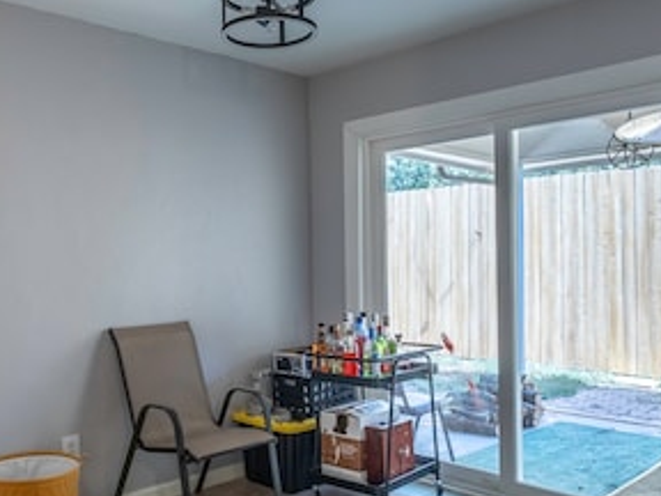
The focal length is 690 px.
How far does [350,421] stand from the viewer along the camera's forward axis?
3486mm

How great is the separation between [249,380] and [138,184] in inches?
51.7

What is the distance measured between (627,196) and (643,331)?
61 cm

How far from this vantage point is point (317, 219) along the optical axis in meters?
4.36

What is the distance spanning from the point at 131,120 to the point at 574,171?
2182mm

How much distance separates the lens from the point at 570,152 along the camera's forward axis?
3.50 metres

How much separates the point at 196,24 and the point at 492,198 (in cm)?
174

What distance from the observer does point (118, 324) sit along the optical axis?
10.9 ft

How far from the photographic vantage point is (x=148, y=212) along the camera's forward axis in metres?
3.46

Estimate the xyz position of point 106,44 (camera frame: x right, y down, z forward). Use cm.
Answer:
(-111, -100, 331)

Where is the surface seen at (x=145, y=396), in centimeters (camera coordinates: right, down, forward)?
(-90, 72, 326)

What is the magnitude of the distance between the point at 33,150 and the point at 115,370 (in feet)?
3.70

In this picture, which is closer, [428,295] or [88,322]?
[88,322]

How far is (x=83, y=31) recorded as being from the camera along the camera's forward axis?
127 inches

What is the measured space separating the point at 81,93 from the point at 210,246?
3.50 ft

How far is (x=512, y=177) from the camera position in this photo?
359 centimetres

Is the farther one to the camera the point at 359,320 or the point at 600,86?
the point at 359,320

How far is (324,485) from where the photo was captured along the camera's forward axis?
362cm

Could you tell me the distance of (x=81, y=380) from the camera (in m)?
3.16

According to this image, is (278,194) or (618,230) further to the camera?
(278,194)

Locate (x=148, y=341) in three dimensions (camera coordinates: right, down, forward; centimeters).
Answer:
(-92, 47, 336)
